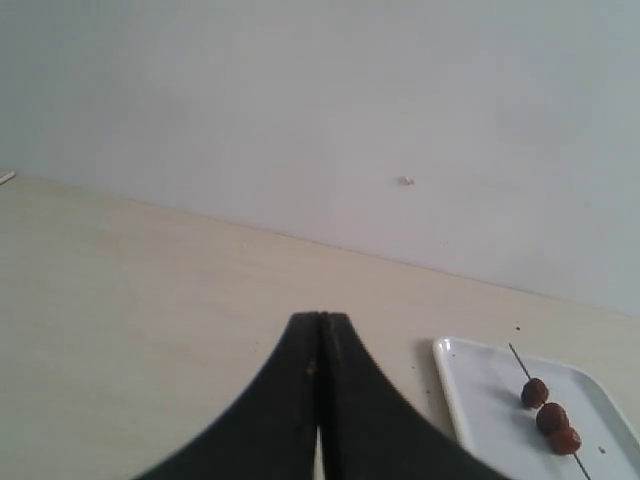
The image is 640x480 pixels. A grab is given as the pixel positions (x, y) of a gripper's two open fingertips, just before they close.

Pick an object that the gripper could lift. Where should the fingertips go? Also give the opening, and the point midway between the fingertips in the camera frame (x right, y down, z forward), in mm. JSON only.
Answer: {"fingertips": [[526, 410], [579, 462]], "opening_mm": 60, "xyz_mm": [213, 199, 452]}

